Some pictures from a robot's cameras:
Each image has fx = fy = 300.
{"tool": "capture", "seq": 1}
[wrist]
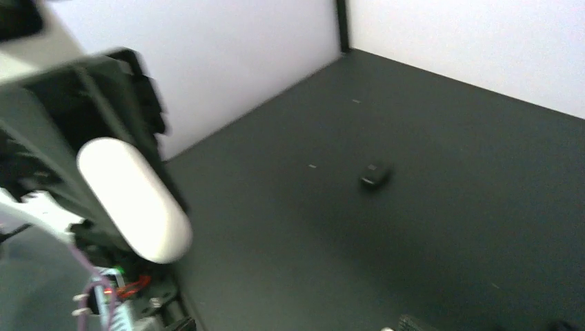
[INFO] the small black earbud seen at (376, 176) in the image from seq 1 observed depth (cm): 52.0
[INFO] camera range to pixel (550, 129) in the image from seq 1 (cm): 52.9
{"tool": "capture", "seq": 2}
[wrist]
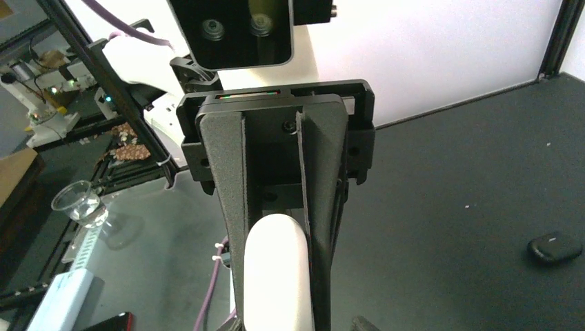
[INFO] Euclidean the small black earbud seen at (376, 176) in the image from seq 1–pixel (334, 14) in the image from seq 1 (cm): 60.0
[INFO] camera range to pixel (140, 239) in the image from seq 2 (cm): 66.2
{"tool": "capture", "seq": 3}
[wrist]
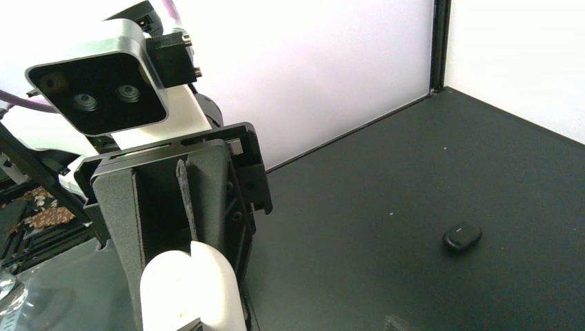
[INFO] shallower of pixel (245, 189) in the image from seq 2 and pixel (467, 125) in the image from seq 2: pixel (245, 189) in the image from seq 2
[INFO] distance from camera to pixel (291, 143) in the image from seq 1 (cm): 66.0
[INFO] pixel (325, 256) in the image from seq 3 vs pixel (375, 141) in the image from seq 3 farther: pixel (375, 141) in the image from seq 3
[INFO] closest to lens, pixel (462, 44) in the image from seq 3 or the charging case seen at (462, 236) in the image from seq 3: charging case seen at (462, 236) in the image from seq 3
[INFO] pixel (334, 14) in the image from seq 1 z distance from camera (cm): 88.8
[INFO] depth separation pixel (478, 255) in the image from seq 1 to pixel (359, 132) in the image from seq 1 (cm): 22.7
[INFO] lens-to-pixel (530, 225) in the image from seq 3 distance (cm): 49.6
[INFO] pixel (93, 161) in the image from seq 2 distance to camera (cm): 98.6
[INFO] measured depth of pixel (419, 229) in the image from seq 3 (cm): 54.3
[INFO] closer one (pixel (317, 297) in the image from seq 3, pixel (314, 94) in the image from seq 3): pixel (317, 297) in the image from seq 3
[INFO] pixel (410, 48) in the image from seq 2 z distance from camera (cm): 69.2
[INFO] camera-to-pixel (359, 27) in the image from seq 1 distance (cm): 87.6
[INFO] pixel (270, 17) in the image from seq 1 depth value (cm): 77.2
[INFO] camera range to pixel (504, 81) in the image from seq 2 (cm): 78.3
